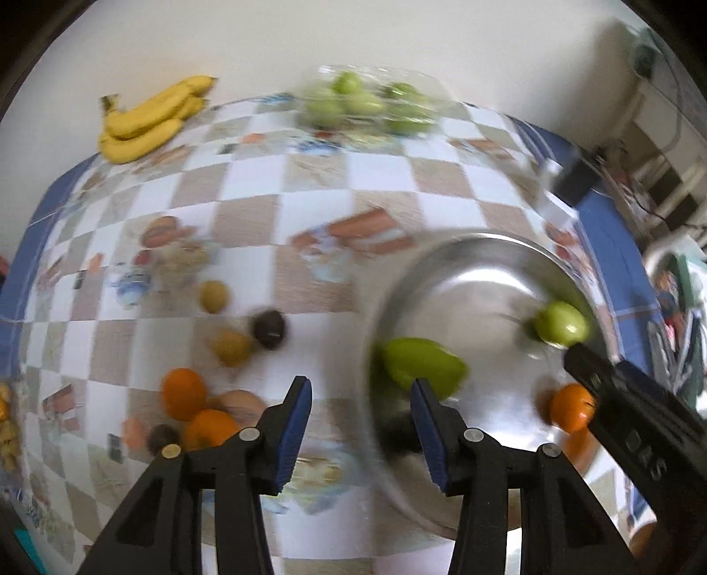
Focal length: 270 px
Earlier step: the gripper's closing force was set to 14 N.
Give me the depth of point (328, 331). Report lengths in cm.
19.4 centimeters.

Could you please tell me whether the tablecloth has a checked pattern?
Yes, it does.

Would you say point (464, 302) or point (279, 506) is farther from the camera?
Point (464, 302).

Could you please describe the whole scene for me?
A table with a checked, food-printed cloth holds loose fruit on the left and a large metal bowl with several pieces of fruit on the right. A bunch of bananas and a clear container of green fruit sit towards the back. Black gripper parts reach in from the bottom and right edges.

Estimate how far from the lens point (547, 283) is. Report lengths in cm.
20.5 centimeters.

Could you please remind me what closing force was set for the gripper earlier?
The gripper's closing force was set to 14 N.

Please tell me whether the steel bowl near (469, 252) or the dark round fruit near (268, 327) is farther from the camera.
The steel bowl.

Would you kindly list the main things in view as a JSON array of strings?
["bananas", "clear container of green fruit", "metal bowl", "orange fruit", "dark round fruit", "tan round fruit", "green fruit", "tablecloth", "black gripper parts"]

